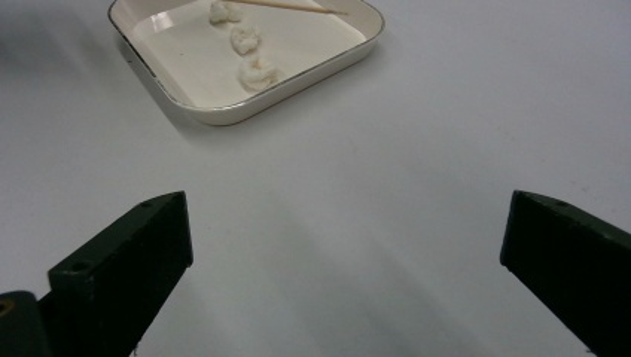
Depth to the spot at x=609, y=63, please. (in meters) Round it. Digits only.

0.22

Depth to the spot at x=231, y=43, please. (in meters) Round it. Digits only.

0.22

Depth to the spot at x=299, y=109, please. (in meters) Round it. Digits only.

0.19

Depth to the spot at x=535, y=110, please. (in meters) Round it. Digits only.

0.19

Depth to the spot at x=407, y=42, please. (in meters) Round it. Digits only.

0.23

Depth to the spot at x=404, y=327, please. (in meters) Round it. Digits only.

0.12

